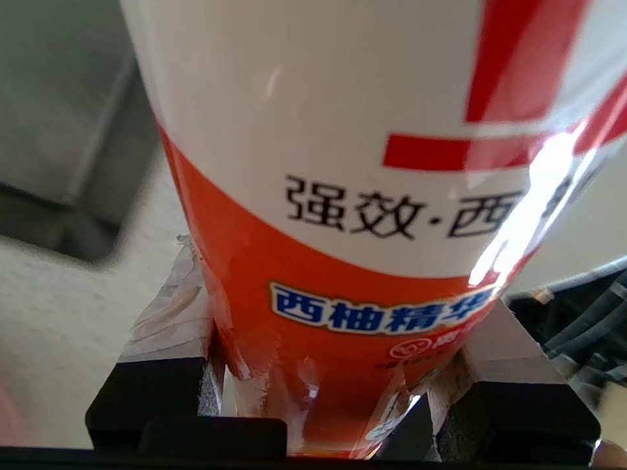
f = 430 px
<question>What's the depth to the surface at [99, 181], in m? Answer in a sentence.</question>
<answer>The surface at [99, 181] has a depth from the camera of 0.428 m.</answer>
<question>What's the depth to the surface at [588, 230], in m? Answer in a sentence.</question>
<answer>The surface at [588, 230] has a depth from the camera of 0.271 m.</answer>
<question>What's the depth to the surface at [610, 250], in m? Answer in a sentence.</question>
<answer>The surface at [610, 250] has a depth from the camera of 0.277 m.</answer>
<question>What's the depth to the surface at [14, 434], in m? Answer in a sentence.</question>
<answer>The surface at [14, 434] has a depth from the camera of 0.229 m.</answer>
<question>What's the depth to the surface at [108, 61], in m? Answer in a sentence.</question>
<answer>The surface at [108, 61] has a depth from the camera of 0.432 m.</answer>
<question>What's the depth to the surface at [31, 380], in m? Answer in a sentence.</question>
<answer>The surface at [31, 380] has a depth from the camera of 0.240 m.</answer>
